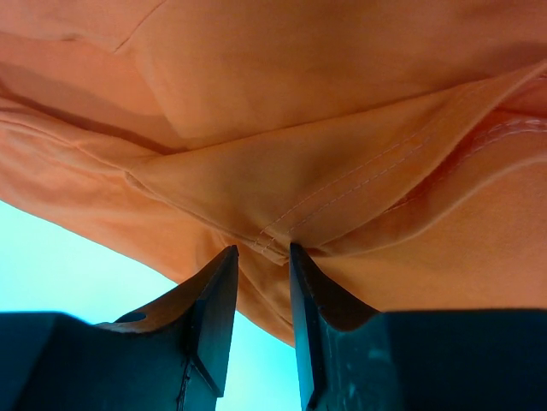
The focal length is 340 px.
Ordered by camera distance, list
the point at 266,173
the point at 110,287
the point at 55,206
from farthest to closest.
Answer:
the point at 110,287
the point at 55,206
the point at 266,173

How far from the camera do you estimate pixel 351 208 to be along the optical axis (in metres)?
0.128

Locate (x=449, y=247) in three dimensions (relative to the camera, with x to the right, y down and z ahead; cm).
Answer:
(6.6, 1.5, 12.7)

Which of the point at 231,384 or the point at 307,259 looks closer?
the point at 307,259

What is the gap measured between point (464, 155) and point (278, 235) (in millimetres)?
77

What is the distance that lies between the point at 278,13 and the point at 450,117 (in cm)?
6.3

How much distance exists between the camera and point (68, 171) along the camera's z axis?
0.190 meters

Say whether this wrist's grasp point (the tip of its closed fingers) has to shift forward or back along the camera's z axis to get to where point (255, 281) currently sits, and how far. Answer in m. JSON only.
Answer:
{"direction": "forward", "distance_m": 0.022}

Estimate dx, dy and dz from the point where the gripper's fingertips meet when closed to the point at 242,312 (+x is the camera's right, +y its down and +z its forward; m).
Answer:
(-0.014, 0.040, 0.044)

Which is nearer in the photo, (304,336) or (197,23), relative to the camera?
(304,336)

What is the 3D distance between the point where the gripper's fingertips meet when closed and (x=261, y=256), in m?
0.014

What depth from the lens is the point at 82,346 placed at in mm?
38

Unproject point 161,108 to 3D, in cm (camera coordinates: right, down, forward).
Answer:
(-4.8, -4.2, 14.3)

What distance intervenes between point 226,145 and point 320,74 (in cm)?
4.6

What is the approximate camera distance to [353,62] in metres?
0.108

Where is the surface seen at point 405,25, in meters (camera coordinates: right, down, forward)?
(0.038, -0.053, 0.096)

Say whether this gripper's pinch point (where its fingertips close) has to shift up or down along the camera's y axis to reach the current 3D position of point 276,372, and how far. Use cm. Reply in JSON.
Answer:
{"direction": "down", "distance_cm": 9.6}

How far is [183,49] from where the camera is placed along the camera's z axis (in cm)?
12.1

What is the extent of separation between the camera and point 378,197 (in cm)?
12.2

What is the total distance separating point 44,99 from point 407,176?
183 millimetres

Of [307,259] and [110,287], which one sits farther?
[110,287]

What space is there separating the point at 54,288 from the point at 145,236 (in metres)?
0.175

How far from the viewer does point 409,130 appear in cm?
11.1

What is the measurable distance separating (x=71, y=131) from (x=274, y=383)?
0.688ft

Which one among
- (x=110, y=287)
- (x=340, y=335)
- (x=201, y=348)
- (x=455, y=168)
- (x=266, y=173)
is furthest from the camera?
(x=110, y=287)

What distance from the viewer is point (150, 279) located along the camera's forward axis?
0.232 metres

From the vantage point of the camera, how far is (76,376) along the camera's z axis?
1.46 inches
